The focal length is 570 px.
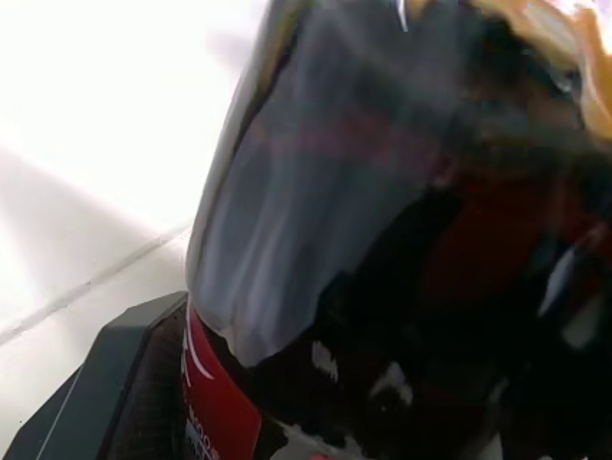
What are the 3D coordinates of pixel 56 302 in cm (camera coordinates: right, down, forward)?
(-8.0, 2.3, 17.8)

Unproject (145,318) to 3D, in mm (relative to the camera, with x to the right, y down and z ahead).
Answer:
(-21, 12, 75)

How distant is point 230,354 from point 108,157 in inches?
7.43

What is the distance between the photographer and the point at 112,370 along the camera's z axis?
6.6cm

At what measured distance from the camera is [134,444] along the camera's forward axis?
0.062 meters

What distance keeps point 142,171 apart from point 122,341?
6.47 inches

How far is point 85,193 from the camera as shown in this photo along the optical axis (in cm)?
21.3

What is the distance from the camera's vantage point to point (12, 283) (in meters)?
0.181

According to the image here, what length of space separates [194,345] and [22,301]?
13.8 centimetres

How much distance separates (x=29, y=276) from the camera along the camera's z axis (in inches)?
7.23

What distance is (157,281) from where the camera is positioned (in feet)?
0.624

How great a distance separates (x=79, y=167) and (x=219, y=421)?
18.5cm

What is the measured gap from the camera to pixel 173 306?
0.077m

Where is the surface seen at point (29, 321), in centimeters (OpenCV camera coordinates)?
(-8.6, 2.8, 17.2)

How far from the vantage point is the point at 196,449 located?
0.066 metres

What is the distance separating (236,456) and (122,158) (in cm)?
18.9

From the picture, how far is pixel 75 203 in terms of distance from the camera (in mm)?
208
